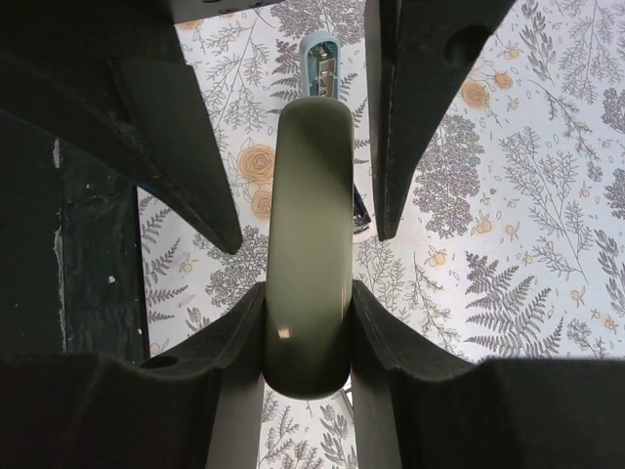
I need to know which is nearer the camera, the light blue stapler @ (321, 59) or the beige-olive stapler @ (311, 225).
the beige-olive stapler

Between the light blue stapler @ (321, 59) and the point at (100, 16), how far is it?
approx. 22.3 centimetres

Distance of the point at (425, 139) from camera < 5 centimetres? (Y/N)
N

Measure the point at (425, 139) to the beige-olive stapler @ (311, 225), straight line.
approx. 4.6 centimetres

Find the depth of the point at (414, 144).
approx. 9.5 centimetres

